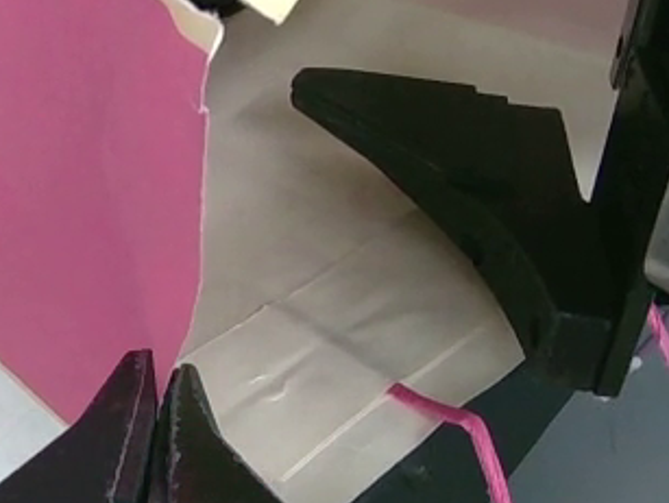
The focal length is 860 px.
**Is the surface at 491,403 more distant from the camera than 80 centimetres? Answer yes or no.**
no

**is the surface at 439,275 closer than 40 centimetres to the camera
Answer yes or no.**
yes

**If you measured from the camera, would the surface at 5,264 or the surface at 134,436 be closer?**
the surface at 134,436

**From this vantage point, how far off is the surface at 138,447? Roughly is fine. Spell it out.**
ten centimetres

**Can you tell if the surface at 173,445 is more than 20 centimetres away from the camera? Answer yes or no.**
no

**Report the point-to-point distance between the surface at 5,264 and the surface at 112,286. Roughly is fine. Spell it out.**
three centimetres

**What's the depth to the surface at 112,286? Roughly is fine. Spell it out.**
thirteen centimetres

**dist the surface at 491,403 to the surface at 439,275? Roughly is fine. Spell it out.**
thirty-four centimetres

